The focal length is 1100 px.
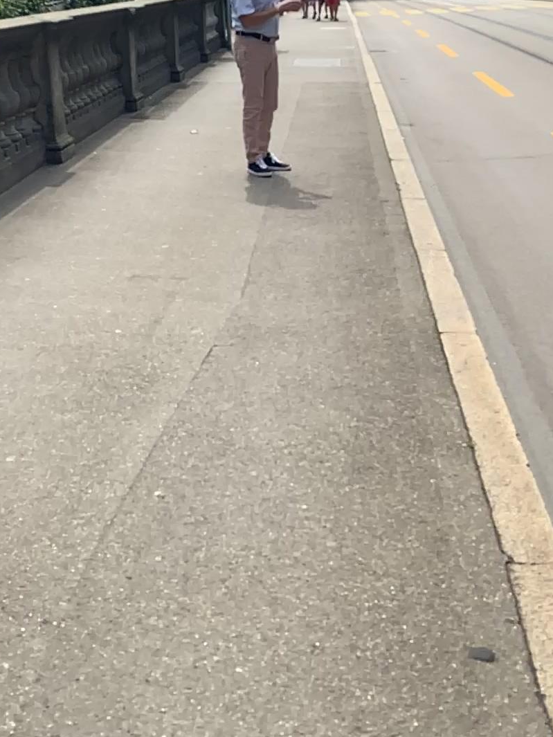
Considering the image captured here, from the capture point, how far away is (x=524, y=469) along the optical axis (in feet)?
11.2

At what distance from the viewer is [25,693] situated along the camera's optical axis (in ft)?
7.44

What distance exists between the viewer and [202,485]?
3154 mm

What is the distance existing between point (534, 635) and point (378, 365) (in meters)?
1.70

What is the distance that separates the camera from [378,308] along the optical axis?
4.79 meters

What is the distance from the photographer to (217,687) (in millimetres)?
2302

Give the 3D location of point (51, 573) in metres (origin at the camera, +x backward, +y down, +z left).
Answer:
(-2.70, 0.49, 0.54)

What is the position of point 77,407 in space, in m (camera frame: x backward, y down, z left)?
(-3.64, 0.13, 0.65)

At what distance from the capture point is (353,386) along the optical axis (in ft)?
12.8

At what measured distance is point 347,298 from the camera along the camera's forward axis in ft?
16.1

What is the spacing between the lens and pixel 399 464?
3299 mm

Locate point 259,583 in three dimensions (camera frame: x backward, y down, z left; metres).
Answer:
(-2.68, 0.50, 0.04)

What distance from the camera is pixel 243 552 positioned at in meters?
2.81
